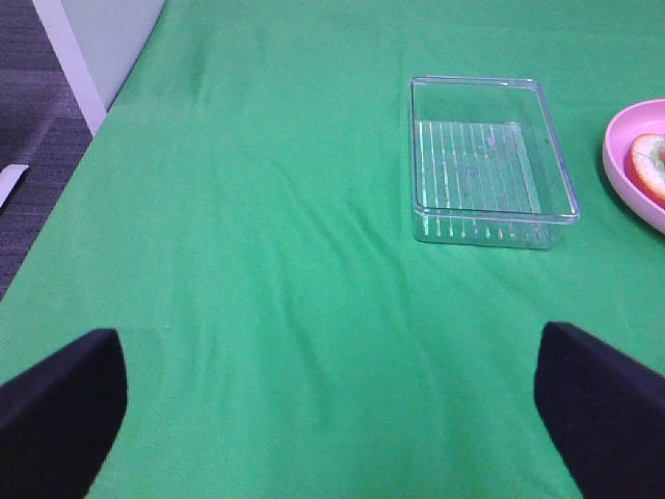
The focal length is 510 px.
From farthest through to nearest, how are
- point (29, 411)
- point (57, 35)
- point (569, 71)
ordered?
point (569, 71), point (57, 35), point (29, 411)

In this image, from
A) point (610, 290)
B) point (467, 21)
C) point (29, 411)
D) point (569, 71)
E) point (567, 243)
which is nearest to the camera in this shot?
point (29, 411)

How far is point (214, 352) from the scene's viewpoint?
38.9cm

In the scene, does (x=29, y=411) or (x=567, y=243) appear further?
(x=567, y=243)

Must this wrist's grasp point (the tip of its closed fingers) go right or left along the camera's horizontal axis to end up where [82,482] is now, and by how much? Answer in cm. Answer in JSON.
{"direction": "left", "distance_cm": 4.8}

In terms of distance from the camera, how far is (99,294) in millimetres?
421

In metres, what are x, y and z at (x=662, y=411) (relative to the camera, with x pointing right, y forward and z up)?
(0.053, 0.082, -0.029)

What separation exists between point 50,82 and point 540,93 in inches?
68.67

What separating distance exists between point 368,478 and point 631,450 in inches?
10.90

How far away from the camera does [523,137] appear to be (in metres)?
0.548

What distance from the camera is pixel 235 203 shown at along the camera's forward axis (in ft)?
1.600

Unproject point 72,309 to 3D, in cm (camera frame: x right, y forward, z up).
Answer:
(-20.6, 41.2, -6.6)

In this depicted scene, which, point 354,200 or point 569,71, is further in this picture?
point 569,71

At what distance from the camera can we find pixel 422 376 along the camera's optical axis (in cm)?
37.8

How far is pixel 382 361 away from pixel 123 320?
20.5 centimetres

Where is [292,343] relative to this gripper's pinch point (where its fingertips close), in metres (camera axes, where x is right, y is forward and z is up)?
(-0.029, 0.273, -0.058)

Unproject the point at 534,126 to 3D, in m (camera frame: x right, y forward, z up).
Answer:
(0.210, 0.530, 0.103)

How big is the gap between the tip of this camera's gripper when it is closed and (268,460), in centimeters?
25.5

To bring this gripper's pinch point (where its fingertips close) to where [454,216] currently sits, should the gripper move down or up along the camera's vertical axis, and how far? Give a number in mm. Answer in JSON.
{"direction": "up", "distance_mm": 40}

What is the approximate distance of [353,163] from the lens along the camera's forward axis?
20.60 inches

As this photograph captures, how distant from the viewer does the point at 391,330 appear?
0.401m

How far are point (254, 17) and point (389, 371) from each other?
537 mm

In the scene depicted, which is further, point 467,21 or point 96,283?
point 467,21

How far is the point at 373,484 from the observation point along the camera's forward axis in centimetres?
33.2

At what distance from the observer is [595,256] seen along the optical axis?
0.451m

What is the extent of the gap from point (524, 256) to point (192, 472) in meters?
0.312

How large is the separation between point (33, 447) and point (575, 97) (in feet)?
2.091
